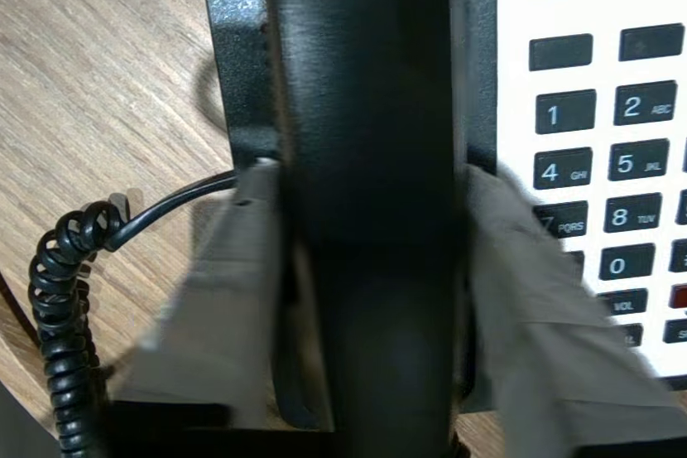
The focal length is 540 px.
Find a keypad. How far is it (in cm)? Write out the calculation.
Pixel: (637, 157)
Opposite edges: (610, 162), (666, 157)
Apparent size = √((666 - 610)² + (162 - 157)²) = 56 px
Physical size ≈ 1.6 cm
Distance from the camera = focal length · physical size / apparent size = 540 · 1.6 / 56 = 15.4 cm
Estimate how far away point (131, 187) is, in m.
0.198
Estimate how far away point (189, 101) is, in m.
0.189
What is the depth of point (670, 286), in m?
0.169
